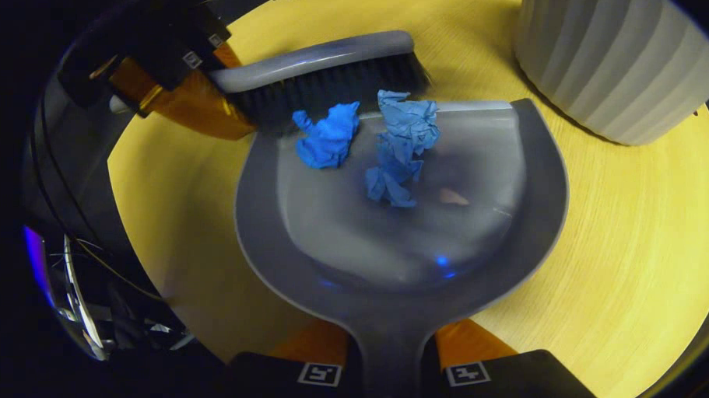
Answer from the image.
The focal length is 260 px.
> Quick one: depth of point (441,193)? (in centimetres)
14.7 centimetres.
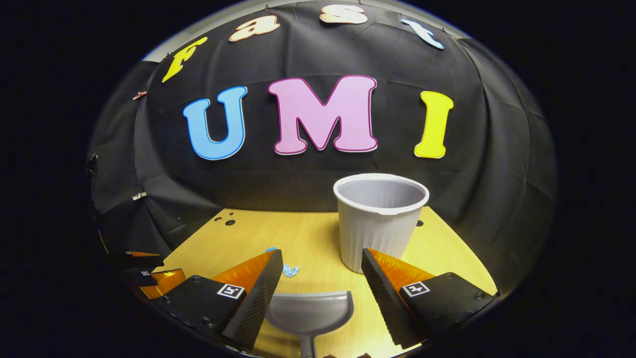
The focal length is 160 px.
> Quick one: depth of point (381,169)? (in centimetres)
56.8 centimetres.
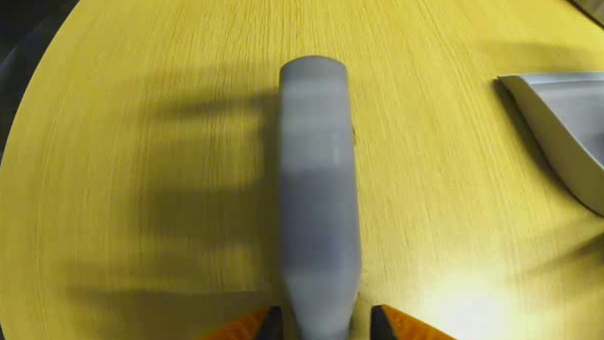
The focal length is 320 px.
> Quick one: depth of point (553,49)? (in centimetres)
19.7 centimetres.
